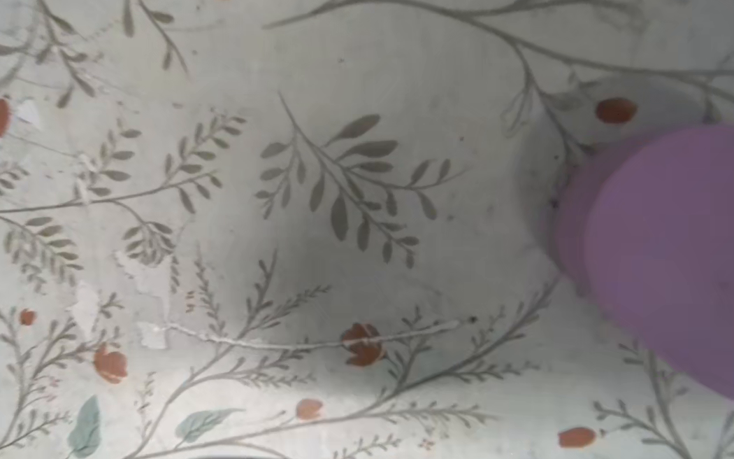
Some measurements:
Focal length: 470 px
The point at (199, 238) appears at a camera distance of 0.132 metres.
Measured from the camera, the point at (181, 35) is 0.125 metres away.
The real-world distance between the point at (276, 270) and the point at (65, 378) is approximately 0.083 metres.
